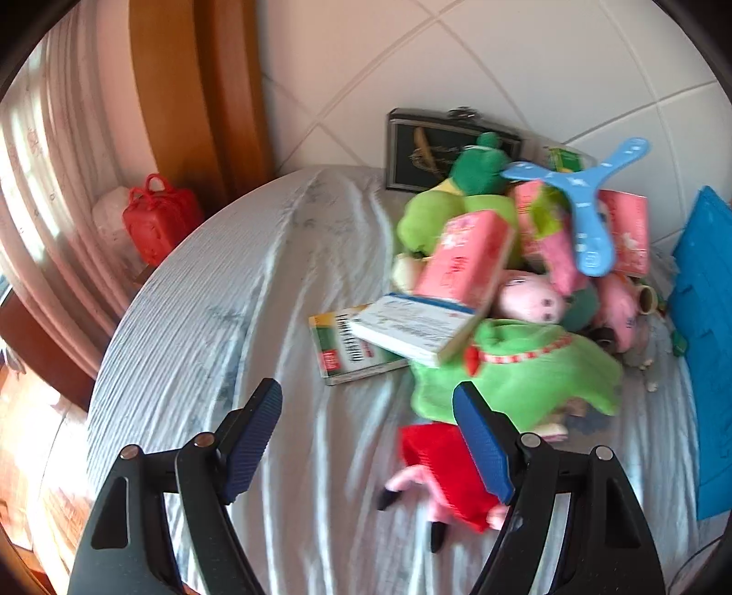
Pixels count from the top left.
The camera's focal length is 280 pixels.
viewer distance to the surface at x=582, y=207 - 23.2 centimetres
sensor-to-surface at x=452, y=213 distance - 34.6 centimetres
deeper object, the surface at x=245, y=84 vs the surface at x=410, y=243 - The surface at x=245, y=84
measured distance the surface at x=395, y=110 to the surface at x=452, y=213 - 32.0 centimetres
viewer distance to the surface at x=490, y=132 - 39.2 centimetres
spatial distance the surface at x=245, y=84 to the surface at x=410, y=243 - 54.2 centimetres
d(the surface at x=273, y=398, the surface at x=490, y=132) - 52.6 centimetres
